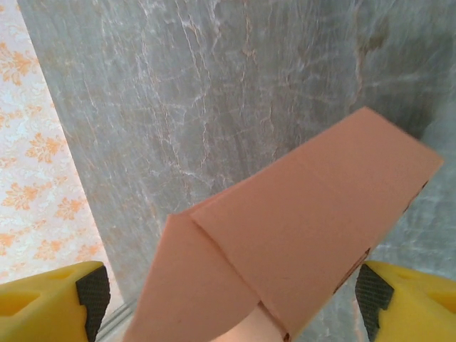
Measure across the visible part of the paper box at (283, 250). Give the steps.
True size ≈ 4.5 cm
Opposite edges: (220, 193), (332, 294)
Size in the image = √((332 - 220)² + (294 - 193)²) = 151 px
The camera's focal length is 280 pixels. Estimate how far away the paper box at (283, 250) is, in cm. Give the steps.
Distance from the camera = focal length × true size / size in the image = 280 × 4.5 / 151 = 8.3 cm
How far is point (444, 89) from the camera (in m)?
0.119
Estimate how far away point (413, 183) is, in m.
0.103
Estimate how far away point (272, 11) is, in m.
0.155
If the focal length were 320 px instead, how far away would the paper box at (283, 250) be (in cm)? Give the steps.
Distance from the camera = focal length × true size / size in the image = 320 × 4.5 / 151 = 9.5 cm
